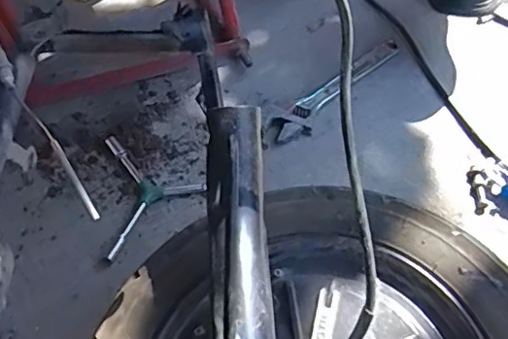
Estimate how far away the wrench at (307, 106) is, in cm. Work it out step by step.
Edges: (264, 125), (397, 54)
True span across the view ≈ 21.6 cm
Span in pixels = √((397 - 264)² + (125 - 54)²) = 151 px
Focal length ≈ 550 px
Distance = focal length · true span / span in pixels = 550 · 21.6 / 151 = 78.7 cm
